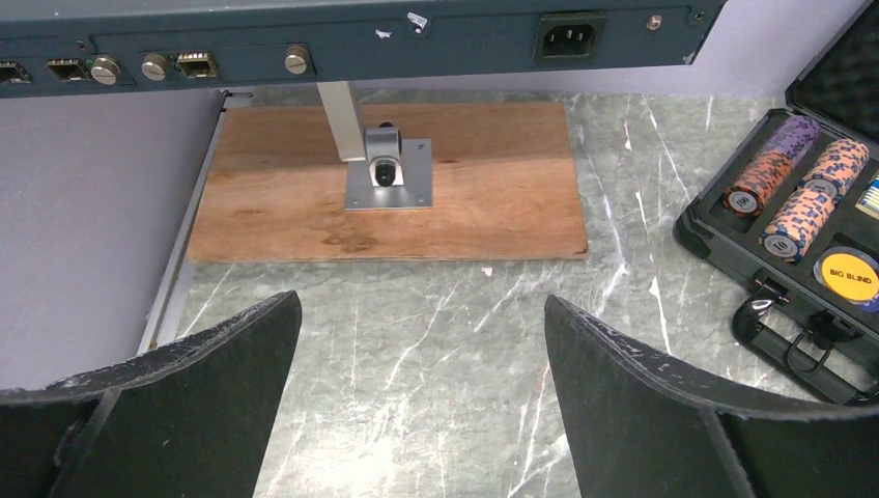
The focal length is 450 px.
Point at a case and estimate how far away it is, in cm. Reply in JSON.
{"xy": [831, 93], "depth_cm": 49.6}
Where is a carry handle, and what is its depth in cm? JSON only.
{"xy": [780, 352], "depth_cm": 41.9}
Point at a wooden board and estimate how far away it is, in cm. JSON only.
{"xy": [505, 215], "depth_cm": 50.3}
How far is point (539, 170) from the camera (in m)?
0.532
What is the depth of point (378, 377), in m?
0.437
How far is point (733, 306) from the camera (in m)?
0.462
